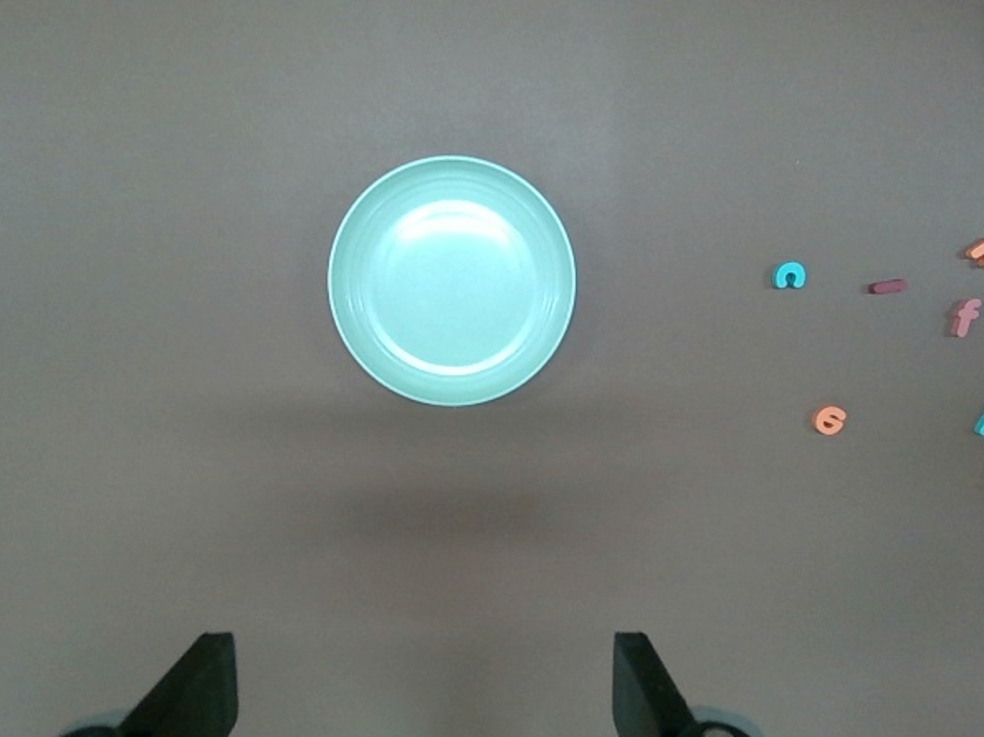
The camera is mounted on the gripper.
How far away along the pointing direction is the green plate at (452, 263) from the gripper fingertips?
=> 37.9 cm in the pointing direction.
